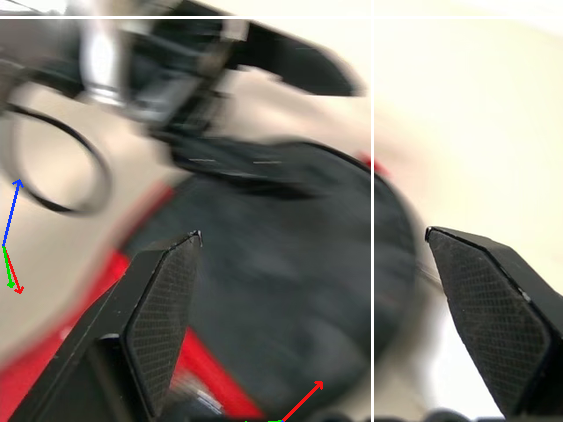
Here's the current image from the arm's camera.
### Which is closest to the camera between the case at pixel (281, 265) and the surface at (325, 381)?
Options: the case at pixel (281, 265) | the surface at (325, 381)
the surface at (325, 381)

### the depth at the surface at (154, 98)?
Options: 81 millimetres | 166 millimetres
166 millimetres

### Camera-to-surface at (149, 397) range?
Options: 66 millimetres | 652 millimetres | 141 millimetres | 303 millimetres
66 millimetres

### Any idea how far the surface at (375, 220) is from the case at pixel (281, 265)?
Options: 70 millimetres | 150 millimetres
70 millimetres

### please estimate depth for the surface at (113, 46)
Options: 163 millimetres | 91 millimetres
163 millimetres

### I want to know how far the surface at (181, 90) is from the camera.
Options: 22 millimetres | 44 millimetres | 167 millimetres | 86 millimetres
167 millimetres

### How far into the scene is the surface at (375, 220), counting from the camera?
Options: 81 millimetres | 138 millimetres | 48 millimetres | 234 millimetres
234 millimetres

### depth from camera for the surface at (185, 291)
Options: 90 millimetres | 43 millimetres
90 millimetres

